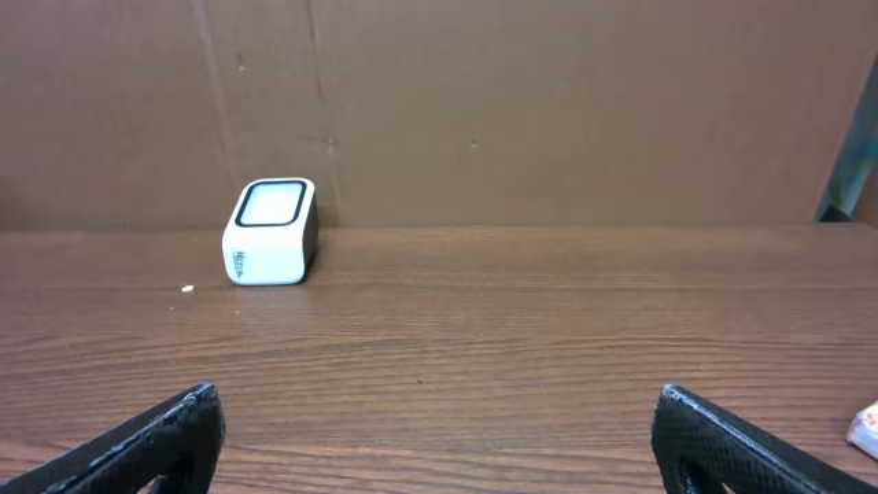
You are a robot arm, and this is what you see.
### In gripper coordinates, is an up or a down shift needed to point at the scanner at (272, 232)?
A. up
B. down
B

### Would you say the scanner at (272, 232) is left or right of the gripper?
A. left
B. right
A

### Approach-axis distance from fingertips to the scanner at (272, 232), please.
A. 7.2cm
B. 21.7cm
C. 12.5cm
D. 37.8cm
D

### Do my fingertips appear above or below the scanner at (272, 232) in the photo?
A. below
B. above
A

